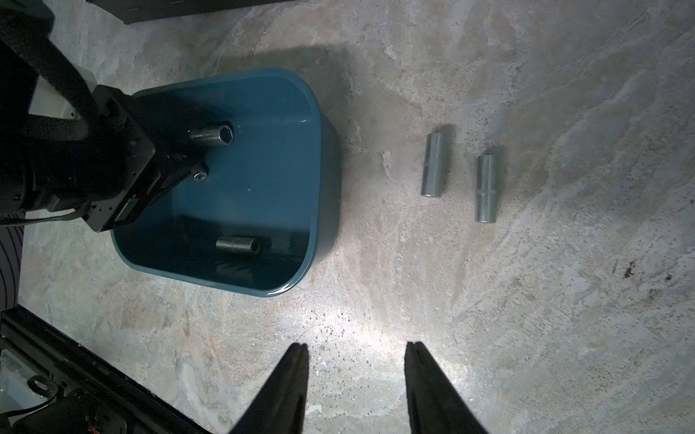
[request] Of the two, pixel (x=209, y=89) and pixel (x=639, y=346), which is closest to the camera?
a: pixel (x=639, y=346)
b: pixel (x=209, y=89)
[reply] a
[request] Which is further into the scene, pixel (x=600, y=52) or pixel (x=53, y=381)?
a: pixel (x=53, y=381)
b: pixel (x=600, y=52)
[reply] a
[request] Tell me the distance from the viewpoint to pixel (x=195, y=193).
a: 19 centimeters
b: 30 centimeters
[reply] b
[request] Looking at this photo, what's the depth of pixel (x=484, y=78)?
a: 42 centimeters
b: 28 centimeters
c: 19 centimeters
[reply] c
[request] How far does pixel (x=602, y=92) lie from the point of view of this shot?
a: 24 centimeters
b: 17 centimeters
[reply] b
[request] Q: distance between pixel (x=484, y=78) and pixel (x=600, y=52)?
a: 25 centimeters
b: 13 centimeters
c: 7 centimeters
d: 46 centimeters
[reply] c
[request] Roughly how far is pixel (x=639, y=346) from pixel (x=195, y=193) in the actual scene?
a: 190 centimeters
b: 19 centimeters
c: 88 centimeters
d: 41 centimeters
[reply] d
